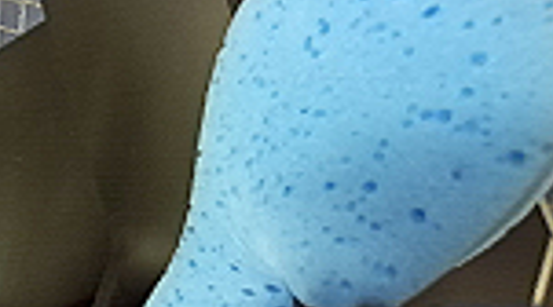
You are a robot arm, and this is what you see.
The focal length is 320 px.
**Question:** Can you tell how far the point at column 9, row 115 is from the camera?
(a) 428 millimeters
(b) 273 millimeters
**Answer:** (b)

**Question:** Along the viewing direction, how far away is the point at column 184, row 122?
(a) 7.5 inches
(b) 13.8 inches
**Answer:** (a)

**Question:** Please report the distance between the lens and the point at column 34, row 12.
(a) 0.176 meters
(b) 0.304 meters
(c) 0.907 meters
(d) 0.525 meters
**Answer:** (d)

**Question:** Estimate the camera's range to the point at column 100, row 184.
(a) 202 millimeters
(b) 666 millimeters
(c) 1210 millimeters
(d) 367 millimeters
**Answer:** (a)

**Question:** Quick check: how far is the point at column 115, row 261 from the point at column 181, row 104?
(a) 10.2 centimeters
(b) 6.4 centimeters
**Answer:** (a)

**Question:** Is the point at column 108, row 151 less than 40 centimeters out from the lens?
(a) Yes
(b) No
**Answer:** (a)

